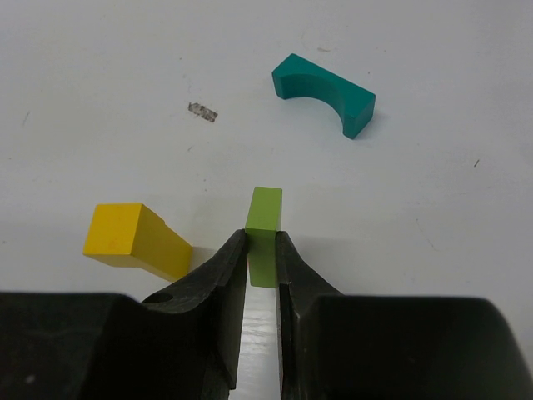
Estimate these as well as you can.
<question>Relative to the lime-green block at (263, 222), which way is the yellow block at (128, 235) in the photo: right or left?</question>
<answer>left</answer>
<question>compared to the small grey scuff at (196, 108), is the yellow block at (128, 235) closer to or farther from the camera?</question>
<answer>closer</answer>
<question>Looking at the small grey scuff at (196, 108), would the lime-green block at (263, 222) have to come closer to the camera or go farther from it to end up there?</question>
<answer>farther</answer>
<question>As seen in the frame, should the small grey scuff at (196, 108) be carried up or down to reach the lime-green block at (263, 222)?</question>
<answer>down</answer>
<question>If the small grey scuff at (196, 108) moves right, does it get farther from the gripper?</question>
<answer>no</answer>
